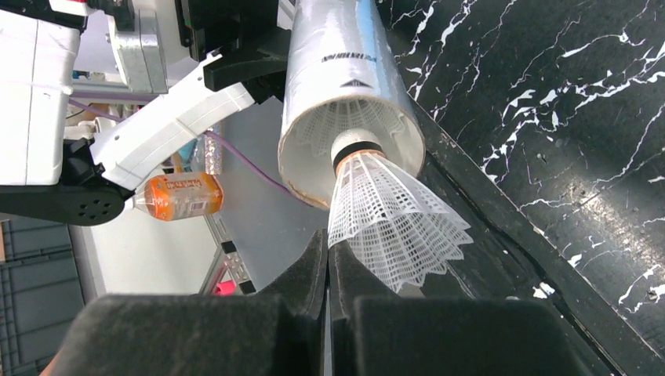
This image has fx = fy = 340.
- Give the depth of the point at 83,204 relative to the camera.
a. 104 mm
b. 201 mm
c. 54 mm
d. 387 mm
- d. 387 mm
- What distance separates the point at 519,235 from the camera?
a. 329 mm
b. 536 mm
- a. 329 mm
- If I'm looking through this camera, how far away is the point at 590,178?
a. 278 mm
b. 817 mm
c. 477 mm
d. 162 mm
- a. 278 mm
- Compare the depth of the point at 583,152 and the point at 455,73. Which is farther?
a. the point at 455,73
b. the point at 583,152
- a. the point at 455,73
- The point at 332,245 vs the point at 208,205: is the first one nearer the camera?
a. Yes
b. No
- a. Yes
